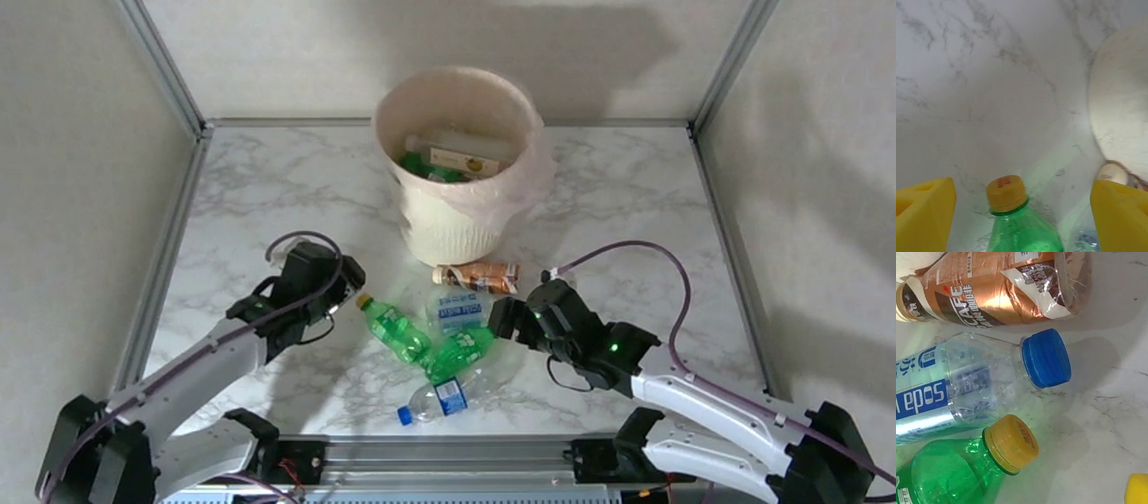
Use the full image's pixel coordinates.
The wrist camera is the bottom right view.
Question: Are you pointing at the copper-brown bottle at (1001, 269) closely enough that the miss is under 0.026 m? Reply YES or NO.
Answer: NO.

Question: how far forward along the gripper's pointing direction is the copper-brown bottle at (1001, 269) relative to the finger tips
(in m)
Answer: Approx. 0.094 m.

